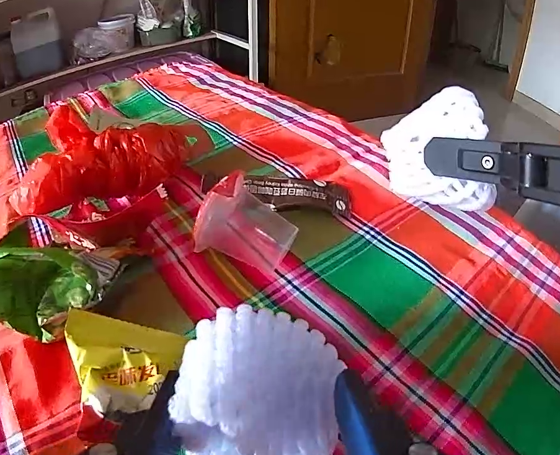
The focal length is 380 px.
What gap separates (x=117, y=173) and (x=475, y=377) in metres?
0.212

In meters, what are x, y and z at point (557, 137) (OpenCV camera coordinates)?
(1.667, -0.605, 1.821)

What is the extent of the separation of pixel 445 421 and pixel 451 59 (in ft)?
10.429

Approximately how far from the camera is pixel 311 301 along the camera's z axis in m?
0.177

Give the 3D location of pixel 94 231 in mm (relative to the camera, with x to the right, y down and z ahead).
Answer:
(-93, 0, 178)

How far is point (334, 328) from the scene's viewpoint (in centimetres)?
16.4

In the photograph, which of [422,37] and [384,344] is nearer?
[384,344]

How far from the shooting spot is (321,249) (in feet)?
0.673

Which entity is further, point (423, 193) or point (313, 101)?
point (313, 101)

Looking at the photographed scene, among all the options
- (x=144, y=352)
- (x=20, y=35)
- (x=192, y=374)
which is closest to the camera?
(x=192, y=374)

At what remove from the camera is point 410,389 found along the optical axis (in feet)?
0.461

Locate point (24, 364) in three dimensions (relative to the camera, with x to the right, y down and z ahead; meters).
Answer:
(-0.116, 0.059, 0.137)

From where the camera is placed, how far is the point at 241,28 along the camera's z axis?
1.131 m

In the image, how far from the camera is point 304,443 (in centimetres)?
10.1

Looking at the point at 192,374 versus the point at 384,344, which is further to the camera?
the point at 384,344

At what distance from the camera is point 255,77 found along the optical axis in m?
1.088

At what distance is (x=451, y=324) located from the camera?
0.548 ft

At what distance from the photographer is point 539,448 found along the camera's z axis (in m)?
0.116

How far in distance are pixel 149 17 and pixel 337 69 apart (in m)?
0.693

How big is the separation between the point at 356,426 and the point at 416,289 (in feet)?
0.365

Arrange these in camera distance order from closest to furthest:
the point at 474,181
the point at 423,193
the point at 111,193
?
1. the point at 474,181
2. the point at 423,193
3. the point at 111,193

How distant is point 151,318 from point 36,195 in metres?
0.097

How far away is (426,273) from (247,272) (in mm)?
94
